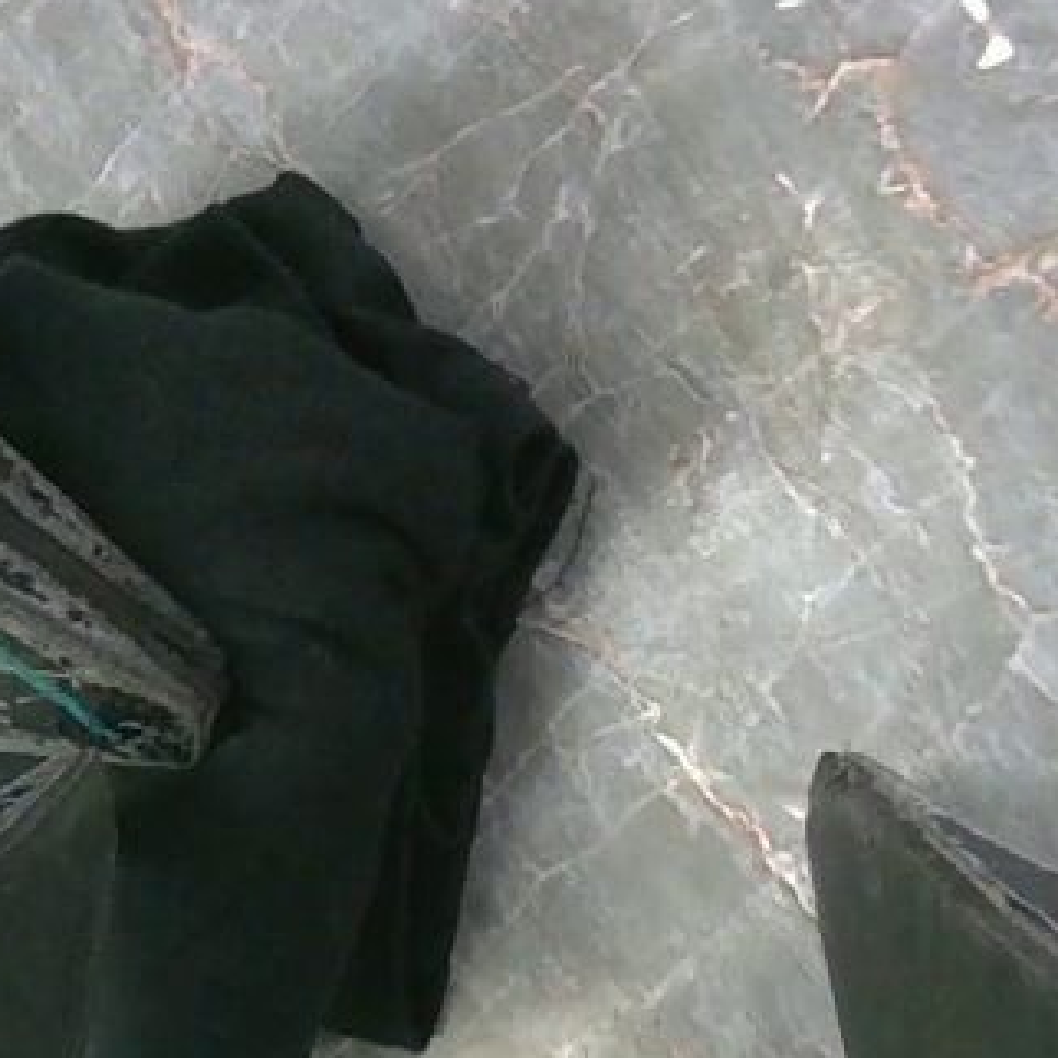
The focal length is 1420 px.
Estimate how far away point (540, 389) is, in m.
0.183
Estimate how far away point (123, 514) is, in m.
0.148
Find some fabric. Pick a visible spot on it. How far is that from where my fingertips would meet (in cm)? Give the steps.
Where the fingertips would meet: pixel (460, 782), depth ~ 15.0 cm
Fabric: pixel (294, 445), depth ~ 14.8 cm
Ahead = object depth - fingertip depth = 14.8 - 15.0 = -0.2 cm
Right of the fingertips ~ -1.7 cm
Down from the fingertips ~ -3.5 cm
Distance = sqrt(ahead**2 + right**2 + down**2) = sqrt((-0.2)**2 + (-1.7)**2 + (-3.5)**2) = 3.9 cm
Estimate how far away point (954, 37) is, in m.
0.165
